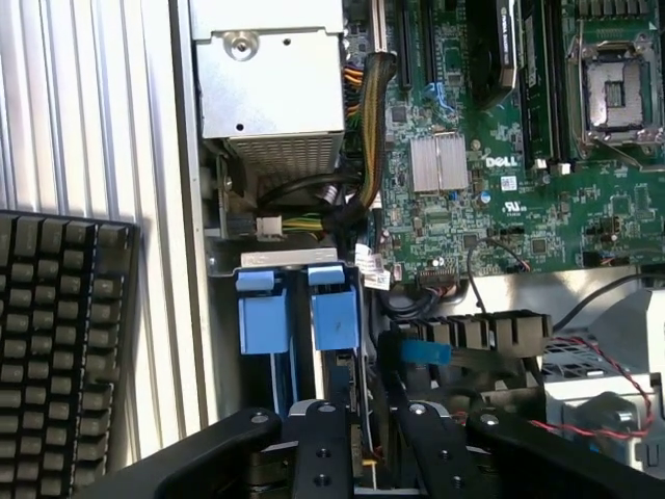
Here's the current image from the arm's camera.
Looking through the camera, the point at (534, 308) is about 35.1cm away.
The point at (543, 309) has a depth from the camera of 35.2cm.
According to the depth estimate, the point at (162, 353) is 34.9cm from the camera.
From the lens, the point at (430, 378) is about 25.8cm away.
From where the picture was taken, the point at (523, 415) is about 25.7cm away.
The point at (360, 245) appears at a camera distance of 27.4cm.
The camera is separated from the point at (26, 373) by 30.9cm.
